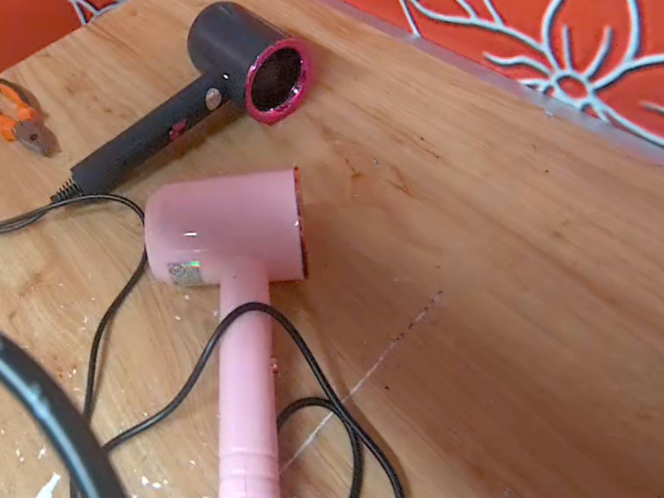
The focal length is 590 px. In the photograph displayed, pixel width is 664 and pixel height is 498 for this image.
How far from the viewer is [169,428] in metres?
0.38

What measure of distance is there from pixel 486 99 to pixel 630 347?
232mm

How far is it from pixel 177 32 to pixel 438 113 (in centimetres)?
31.6

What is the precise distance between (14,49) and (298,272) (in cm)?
53.7

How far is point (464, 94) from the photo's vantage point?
0.58 meters

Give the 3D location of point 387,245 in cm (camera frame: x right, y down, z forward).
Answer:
(3.5, -0.4, 47.7)

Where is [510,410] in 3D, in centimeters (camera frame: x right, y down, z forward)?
(9.7, 8.7, 40.1)

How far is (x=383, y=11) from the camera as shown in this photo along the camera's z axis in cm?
67.4

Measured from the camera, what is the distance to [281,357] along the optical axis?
1.371 ft

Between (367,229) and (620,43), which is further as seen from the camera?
(620,43)

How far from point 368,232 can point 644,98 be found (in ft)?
0.76

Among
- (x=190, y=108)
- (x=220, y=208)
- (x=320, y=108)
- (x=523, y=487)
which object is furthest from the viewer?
(x=320, y=108)

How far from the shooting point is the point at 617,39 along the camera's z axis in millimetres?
529

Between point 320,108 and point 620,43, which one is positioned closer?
point 620,43

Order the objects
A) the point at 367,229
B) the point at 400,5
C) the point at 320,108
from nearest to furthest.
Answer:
the point at 367,229 < the point at 320,108 < the point at 400,5

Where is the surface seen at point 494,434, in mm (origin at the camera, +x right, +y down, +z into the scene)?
(86, 99, 392)

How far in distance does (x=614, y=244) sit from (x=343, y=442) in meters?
0.23

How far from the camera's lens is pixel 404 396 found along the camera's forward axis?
40.4 cm

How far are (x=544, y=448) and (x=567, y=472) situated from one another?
15mm

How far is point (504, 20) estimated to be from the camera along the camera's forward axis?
0.58 meters

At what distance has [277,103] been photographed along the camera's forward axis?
562 mm

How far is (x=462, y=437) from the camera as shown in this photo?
390mm
